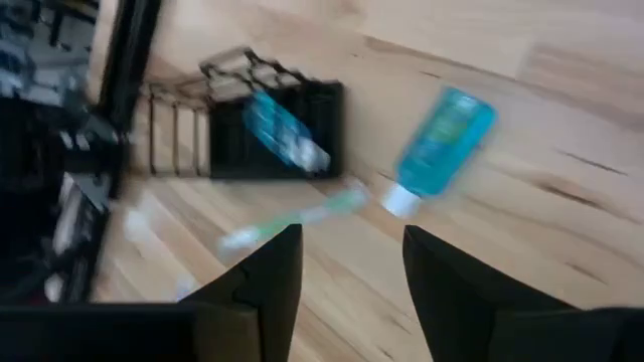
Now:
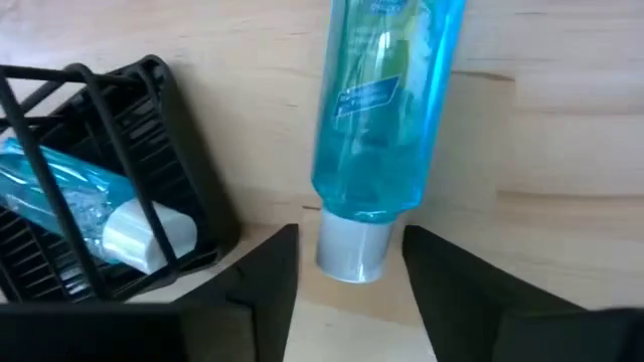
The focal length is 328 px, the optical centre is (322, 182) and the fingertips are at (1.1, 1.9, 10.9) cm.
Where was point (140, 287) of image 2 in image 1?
[296, 177]
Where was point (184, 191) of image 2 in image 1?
[327, 142]
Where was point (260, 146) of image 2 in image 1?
[369, 136]
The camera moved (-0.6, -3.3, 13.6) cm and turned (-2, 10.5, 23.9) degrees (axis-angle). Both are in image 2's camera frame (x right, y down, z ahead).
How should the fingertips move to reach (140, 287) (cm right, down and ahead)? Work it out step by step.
In image 1: (296, 177)
Lens distortion: small
With the camera's turn undone = (296, 177) rotated by (2, -10.5, -23.9) degrees = (233, 189)
Disparity in y = 189 - 287 = -98 px
Pixels from centre = 189 - 182 = 7 px
Depth = (focal length * move down - pixels from centre * move ahead) / disparity = (328 * (-3.3) - 7 * 13.6) / (-98) = (-1082.4 - 95.2) / (-98) = -1177.6 / (-98) = 12.0 cm
Right of the camera = (x - centre x) * depth / focal length = (140 - 322) * 12.0 / 328 = -6.7 cm
Down from the camera = (y - centre y) * depth / focal length = (287 - 182) * 12.0 / 328 = 3.8 cm
Offset = (right, down, depth) - fingertips = (-6.7, 3.8, 12.0) - (1.1, 1.9, 10.9) = (-7.8, 1.9, 1.1) cm
Between the fingers? no
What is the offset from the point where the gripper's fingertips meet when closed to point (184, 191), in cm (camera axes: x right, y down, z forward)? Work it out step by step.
In image 1: (327, 142)
Lens distortion: small
With the camera's turn undone = (327, 142) rotated by (2, -10.5, -23.9) degrees = (248, 144)
Disparity in x = 248 - 184 = 64 px
Pixels from centre = 248 - 322 = -74 px
Depth = (focal length * move right - pixels from centre * move ahead) / disparity = (328 * (-0.6) - (-74) * 13.6) / 64 = (-196.8 - (-1006.4)) / 64 = 809.6 / 64 = 12.7 cm
Right of the camera = (x - centre x) * depth / focal length = (184 - 322) * 12.7 / 328 = -5.3 cm
Down from the camera = (y - centre y) * depth / focal length = (191 - 182) * 12.7 / 328 = 0.3 cm
Offset = (right, down, depth) - fingertips = (-5.3, 0.3, 12.7) - (1.1, 1.9, 10.9) = (-6.4, -1.6, 1.8) cm
Between the fingers? no
